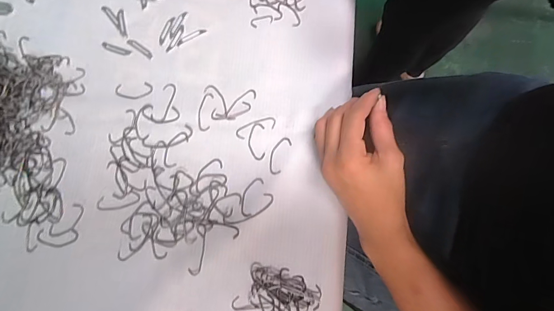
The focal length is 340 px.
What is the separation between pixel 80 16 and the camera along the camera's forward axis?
0.366 meters

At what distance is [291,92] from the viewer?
0.351 meters

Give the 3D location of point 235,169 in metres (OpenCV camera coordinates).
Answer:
(-0.041, 0.014, 0.336)

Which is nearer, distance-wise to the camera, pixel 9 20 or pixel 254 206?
pixel 254 206

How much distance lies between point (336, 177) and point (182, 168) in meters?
0.153

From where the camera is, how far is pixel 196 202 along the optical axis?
32.9 cm

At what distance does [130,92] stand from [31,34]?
128 mm

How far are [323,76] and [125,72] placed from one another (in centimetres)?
20.8

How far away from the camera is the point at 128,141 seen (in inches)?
13.40

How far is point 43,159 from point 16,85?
78 mm

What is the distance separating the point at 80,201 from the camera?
0.329 metres

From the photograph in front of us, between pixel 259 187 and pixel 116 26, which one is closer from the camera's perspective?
pixel 259 187

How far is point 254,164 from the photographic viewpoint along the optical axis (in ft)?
1.102

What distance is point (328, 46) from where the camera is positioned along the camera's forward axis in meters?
0.359

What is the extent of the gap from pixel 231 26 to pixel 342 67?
0.127 metres

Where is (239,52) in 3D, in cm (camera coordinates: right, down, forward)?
(-4.0, -11.0, 36.0)

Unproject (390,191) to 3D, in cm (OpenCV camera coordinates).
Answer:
(9.5, 3.0, 28.4)

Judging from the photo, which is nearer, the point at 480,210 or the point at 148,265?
the point at 148,265

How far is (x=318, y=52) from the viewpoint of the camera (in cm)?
35.9

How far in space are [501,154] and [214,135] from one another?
1.042ft

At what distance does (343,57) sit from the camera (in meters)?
0.357
